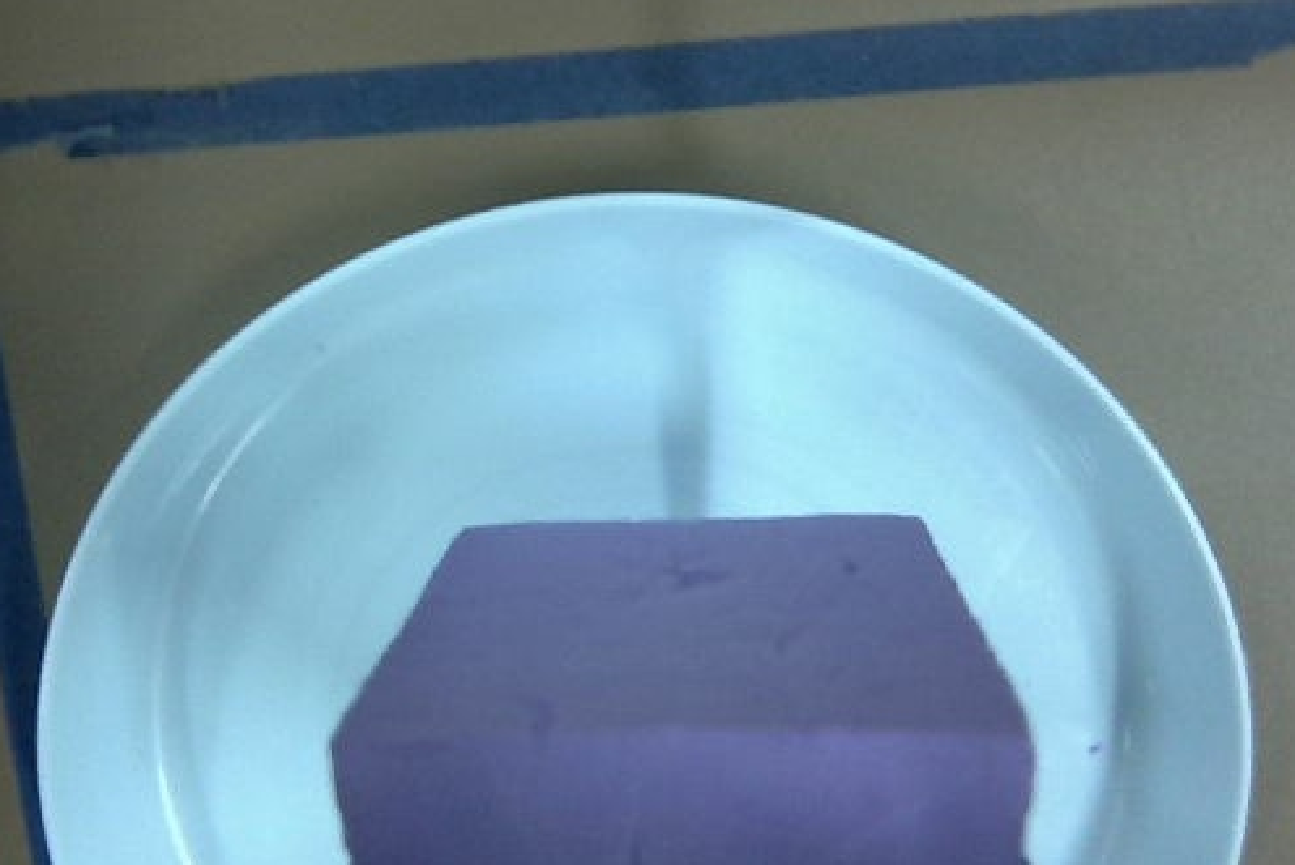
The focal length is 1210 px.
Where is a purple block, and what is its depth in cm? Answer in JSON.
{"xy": [659, 759], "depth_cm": 10.3}
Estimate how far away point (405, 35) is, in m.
0.186
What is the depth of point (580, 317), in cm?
18.9
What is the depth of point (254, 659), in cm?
20.4
